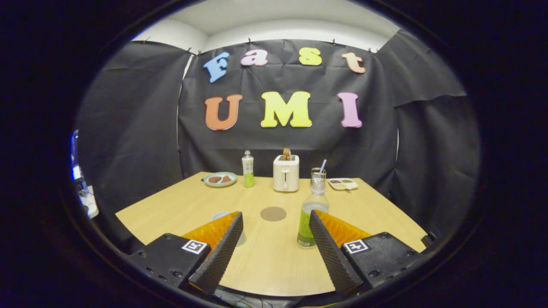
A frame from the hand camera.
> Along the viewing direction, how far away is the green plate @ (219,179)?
29.5 in
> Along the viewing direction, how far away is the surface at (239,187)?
27.3 in
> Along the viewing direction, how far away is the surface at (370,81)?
28.5 in
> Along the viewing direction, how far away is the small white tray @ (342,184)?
25.8 in
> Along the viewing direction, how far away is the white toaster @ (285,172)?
24.7 in
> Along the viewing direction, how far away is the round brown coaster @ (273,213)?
17.7 in
